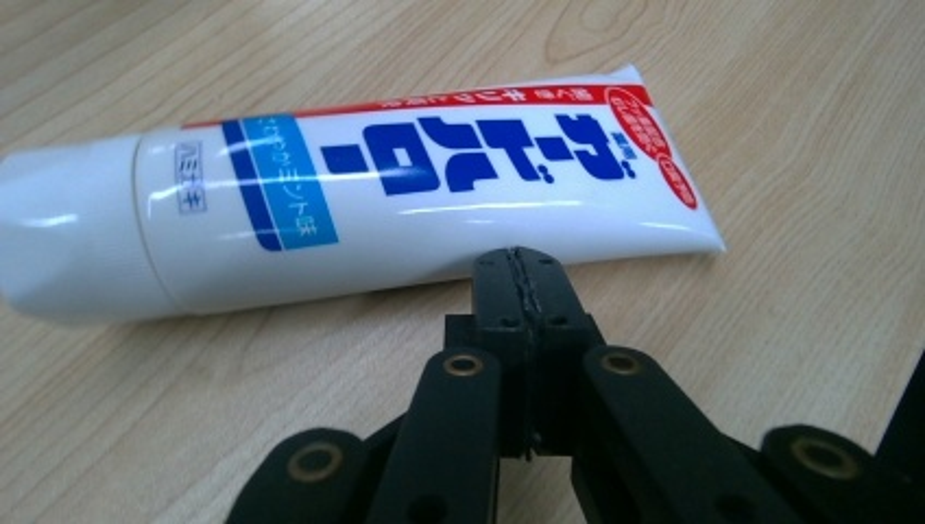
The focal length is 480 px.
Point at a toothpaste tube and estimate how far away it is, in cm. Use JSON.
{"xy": [251, 212], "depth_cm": 9.7}
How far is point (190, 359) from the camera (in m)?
0.112
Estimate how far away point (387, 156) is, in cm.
10.5
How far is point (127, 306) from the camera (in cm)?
9.8
